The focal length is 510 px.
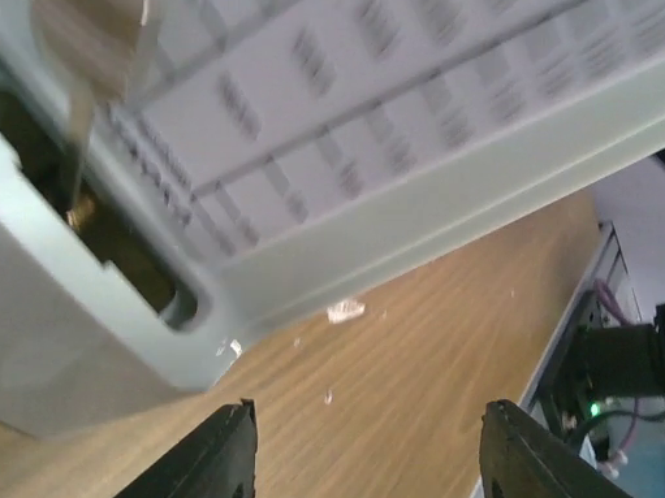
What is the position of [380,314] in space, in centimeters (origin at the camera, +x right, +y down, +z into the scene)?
(2.4, 3.2, 24.8)

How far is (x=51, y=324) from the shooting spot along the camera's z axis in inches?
3.48

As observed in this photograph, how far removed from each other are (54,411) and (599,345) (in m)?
0.416

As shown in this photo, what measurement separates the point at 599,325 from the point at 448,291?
0.930ft

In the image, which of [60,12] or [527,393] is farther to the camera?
[527,393]

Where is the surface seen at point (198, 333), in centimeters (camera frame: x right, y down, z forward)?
(-2.4, 1.5, 9.5)

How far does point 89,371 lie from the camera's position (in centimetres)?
9.7

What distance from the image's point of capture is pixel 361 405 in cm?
22.3

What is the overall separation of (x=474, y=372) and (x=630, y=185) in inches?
19.20

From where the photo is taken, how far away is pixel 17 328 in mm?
93

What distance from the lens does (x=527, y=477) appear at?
75 mm

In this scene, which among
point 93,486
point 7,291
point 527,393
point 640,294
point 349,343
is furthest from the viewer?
point 640,294

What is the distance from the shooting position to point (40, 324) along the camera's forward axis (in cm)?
9.0

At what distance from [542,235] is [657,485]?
38.4 cm

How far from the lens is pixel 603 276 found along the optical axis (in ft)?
1.924

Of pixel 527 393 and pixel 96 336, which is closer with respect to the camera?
pixel 96 336

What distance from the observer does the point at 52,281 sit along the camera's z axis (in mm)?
80

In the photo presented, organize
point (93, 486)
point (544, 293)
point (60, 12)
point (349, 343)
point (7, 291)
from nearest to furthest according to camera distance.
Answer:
1. point (60, 12)
2. point (7, 291)
3. point (93, 486)
4. point (349, 343)
5. point (544, 293)

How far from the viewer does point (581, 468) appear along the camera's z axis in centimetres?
6.5

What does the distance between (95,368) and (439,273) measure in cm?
22.9

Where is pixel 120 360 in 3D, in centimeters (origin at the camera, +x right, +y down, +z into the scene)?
(-3.7, 1.9, 9.1)

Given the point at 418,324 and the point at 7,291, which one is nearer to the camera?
the point at 7,291
